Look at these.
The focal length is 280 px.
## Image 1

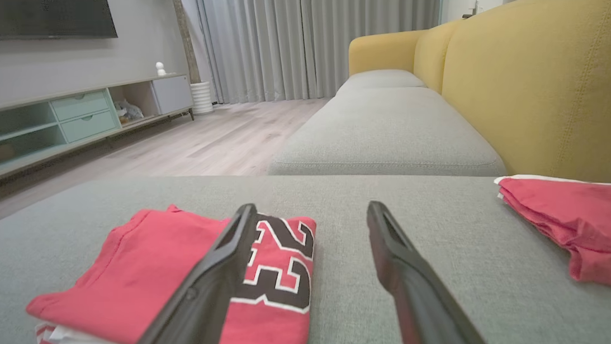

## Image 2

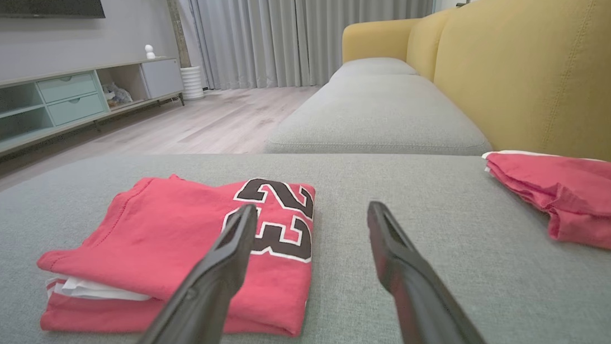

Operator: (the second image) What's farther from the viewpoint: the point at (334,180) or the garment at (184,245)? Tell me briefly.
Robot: Probably the point at (334,180).
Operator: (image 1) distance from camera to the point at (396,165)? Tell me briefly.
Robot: Maybe 593 mm.
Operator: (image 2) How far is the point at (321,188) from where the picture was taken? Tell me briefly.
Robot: 341 mm, roughly.
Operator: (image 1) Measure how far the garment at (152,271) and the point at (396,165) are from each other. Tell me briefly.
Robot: ~499 mm
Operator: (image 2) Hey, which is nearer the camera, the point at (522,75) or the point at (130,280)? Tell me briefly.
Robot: The point at (130,280) is in front.
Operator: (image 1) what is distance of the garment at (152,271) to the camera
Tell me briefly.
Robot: It's roughly 229 mm from the lens.
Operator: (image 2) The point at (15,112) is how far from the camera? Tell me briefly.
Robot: The camera is 1614 mm from the point at (15,112).
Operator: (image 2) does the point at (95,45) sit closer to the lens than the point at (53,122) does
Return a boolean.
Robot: false
